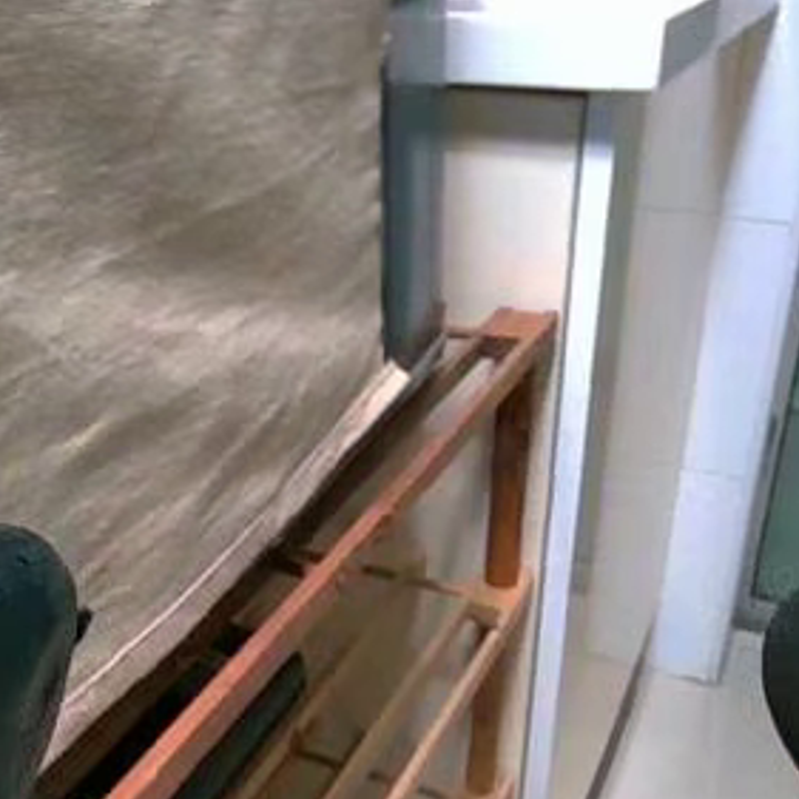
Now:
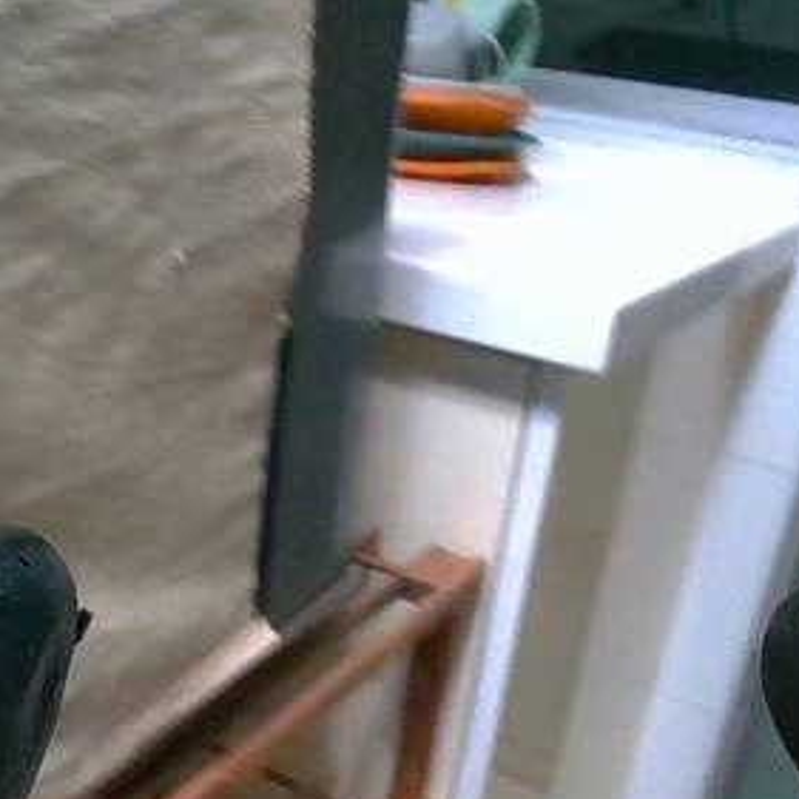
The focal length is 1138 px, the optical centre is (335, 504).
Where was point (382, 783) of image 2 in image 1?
[477, 555]
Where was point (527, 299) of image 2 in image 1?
[572, 34]
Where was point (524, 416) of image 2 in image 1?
[578, 154]
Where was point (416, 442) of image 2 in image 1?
[476, 204]
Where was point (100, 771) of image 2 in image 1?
[298, 501]
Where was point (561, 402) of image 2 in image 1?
[611, 133]
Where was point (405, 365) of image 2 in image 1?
[449, 130]
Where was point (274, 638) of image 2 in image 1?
[405, 382]
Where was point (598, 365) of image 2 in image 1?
[652, 82]
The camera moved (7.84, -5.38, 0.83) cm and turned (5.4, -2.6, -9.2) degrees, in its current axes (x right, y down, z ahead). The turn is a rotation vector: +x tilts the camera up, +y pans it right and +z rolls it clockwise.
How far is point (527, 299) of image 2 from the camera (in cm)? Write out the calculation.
Match in image 1: (572, 34)
Lens distortion: small
Without the rotation = (572, 34) rotated by (-5.4, 2.6, 9.2) degrees = (680, 197)
Shift in x = 680 − 527 = 153 px
Pixels from centre = 680 − 335 = 345 px
Depth = (focal length × move right − pixels from centre × move ahead) ÷ shift = (1138 × 7.84 − 345 × 0.83) ÷ 153 = (8921.92 − 286.35) ÷ 153 = 8635.57 ÷ 153 = 56.4 cm
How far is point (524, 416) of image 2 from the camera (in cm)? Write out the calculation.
Match in image 1: (578, 154)
Lens distortion: small
Without the rotation = (578, 154) rotated by (-5.4, 2.6, 9.2) degrees = (670, 311)
Shift in x = 670 − 524 = 146 px
Pixels from centre = 670 − 335 = 335 px
Depth = (focal length × move right − pixels from centre × move ahead) ÷ shift = (1138 × 7.84 − 335 × 0.83) ÷ 146 = (8921.92 − 278.05) ÷ 146 = 8643.87 ÷ 146 = 59.2 cm
